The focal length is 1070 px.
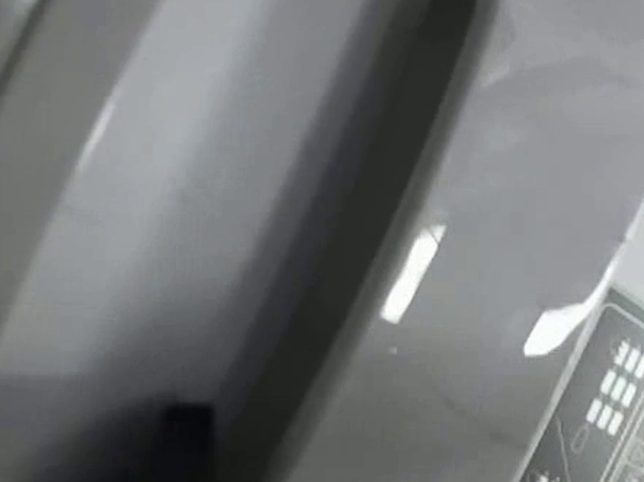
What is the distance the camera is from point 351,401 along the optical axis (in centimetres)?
15.4

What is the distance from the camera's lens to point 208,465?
0.14 meters

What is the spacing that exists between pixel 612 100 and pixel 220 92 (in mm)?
62

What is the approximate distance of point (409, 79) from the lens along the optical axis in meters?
0.16

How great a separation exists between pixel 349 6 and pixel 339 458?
0.07m

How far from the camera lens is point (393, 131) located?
0.16 metres

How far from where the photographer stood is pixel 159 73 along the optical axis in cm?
13.9

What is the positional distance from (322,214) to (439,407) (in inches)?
1.36

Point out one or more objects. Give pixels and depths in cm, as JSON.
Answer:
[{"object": "detergent drawer", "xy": [220, 172], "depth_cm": 14.8}]

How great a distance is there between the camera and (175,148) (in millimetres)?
143

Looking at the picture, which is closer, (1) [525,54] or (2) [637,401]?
(1) [525,54]

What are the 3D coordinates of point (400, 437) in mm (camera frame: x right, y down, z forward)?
(12, 30, 160)

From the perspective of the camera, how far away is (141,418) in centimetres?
14.8

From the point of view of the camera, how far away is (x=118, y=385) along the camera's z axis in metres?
0.14

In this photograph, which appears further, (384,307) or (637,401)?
(637,401)

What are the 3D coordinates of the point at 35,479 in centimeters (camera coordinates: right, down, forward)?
(-3.8, 3.2, 13.9)

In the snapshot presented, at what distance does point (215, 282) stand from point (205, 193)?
0.042 feet
